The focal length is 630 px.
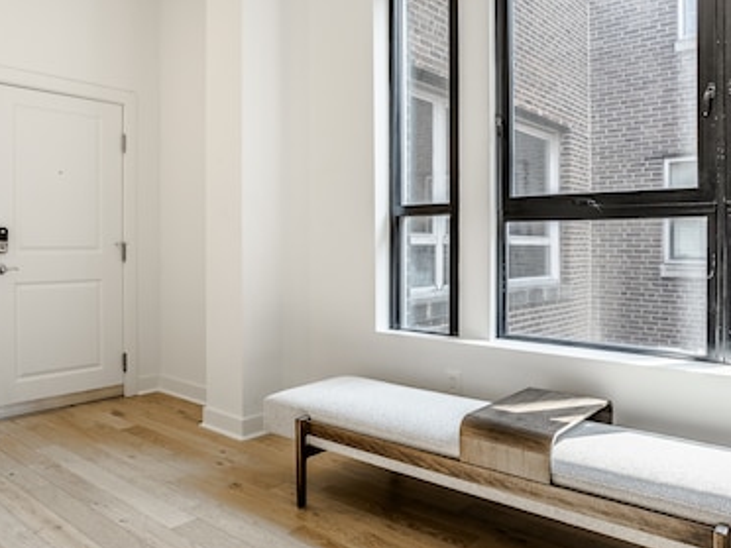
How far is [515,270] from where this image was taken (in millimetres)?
2916

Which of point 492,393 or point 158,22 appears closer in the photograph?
point 492,393

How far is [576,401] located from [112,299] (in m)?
2.95

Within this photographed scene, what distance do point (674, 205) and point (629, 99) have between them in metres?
0.46

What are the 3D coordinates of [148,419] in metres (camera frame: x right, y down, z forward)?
(-1.29, 0.86, 3.65)

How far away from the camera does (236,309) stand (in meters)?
3.40

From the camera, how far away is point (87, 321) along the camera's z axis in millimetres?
3917

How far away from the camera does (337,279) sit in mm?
3394

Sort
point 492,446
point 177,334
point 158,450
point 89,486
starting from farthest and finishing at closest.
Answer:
point 177,334 → point 158,450 → point 89,486 → point 492,446

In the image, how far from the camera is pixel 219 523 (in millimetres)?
2371

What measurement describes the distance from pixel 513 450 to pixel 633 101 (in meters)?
1.44

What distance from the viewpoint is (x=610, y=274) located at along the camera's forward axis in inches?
105

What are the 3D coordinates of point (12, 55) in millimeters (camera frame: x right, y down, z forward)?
(-2081, -1285, 3446)

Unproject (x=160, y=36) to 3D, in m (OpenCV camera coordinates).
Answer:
(-1.44, -1.67, 4.20)

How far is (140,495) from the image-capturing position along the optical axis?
2.57 m

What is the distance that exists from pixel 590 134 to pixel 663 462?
1.32m

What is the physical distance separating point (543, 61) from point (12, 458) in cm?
307

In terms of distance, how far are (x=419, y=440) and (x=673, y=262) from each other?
116 cm

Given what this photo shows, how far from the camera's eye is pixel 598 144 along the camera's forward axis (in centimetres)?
266

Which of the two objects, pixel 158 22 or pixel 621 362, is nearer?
pixel 621 362

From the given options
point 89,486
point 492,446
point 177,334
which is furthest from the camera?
point 177,334

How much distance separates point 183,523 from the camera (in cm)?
236
